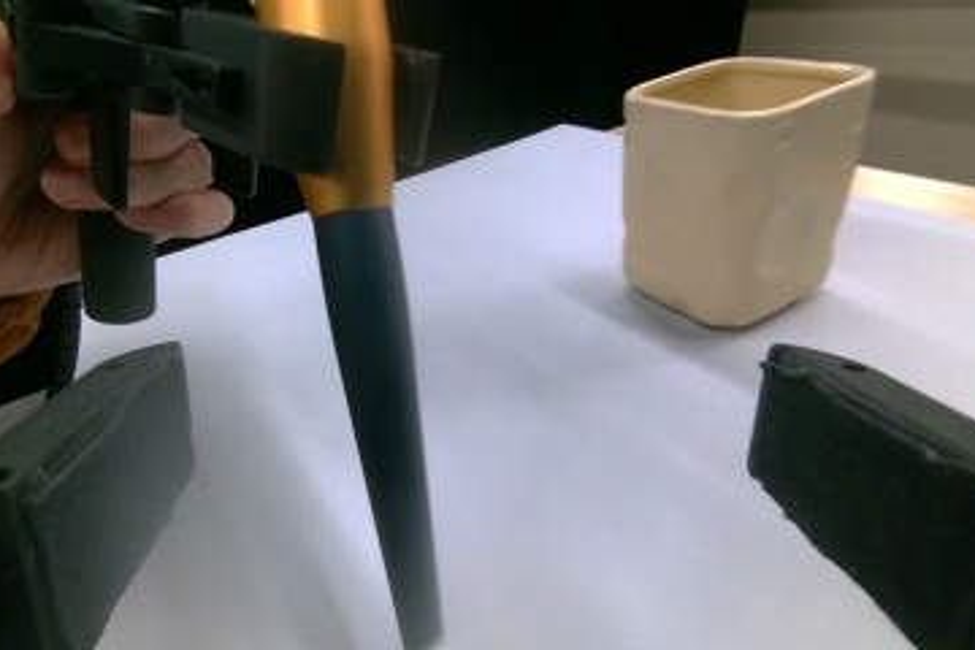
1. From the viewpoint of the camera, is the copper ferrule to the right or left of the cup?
Left.
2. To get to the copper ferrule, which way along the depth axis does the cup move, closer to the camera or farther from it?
Closer.
